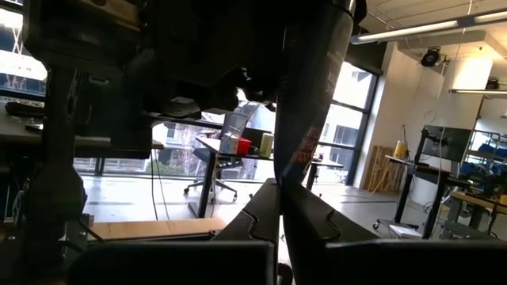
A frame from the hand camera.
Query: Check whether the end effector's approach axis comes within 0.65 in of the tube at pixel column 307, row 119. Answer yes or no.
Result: No.
